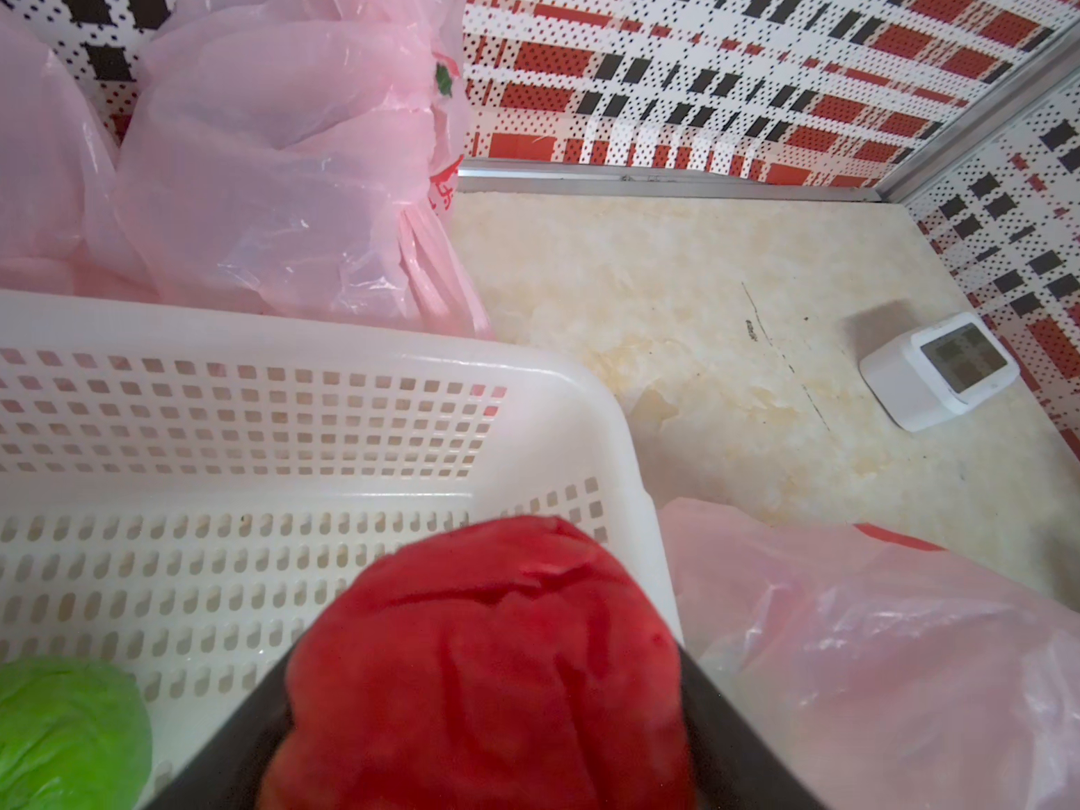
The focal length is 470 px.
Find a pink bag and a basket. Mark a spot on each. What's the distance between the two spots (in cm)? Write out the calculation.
Pink bag: pixel (295, 130), depth ≈ 21.5 cm
Basket: pixel (96, 478), depth ≈ 21.9 cm
Difference across the image ≈ 17.9 cm
Depth difference = 21.9 - 21.5 = 0.4 cm
Straight-line distance = sqrt(difference across the image^2 + depth difference^2) = sqrt(17.9^2 + 0.4^2) = 17.9 cm
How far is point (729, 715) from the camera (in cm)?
6.9
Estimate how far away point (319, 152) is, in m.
0.209
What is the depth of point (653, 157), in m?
0.486
